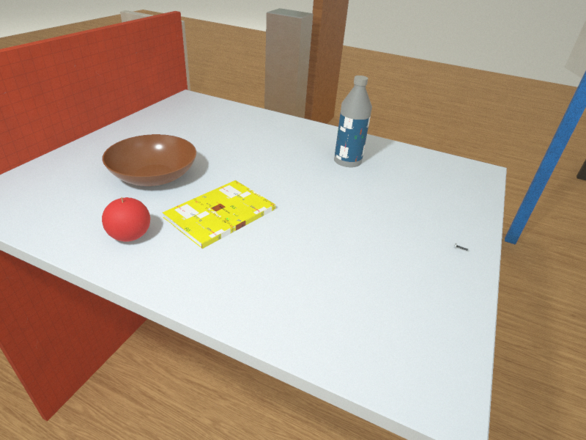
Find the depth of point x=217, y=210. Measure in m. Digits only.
0.79
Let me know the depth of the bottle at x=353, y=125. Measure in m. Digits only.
0.93
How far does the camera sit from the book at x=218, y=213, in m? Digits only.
0.79
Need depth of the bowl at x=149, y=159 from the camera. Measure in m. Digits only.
0.94
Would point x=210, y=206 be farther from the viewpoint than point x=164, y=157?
no
